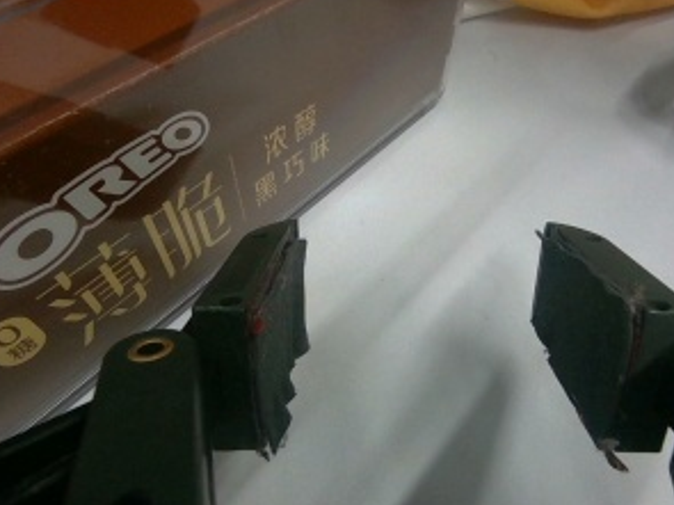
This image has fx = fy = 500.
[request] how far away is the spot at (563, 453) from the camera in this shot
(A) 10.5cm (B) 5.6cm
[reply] A
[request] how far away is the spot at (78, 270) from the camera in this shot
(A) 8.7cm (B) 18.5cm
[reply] A
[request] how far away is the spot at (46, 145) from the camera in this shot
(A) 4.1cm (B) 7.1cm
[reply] B
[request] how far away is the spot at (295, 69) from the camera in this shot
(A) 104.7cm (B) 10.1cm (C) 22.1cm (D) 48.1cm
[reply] B
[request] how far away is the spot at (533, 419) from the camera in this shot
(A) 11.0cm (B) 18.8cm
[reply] A
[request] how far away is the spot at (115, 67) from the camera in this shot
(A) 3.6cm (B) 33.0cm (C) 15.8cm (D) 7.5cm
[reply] D
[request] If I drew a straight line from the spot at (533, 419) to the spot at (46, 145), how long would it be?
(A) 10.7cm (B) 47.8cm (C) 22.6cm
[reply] A
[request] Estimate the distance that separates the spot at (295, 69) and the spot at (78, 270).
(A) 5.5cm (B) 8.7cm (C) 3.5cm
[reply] A
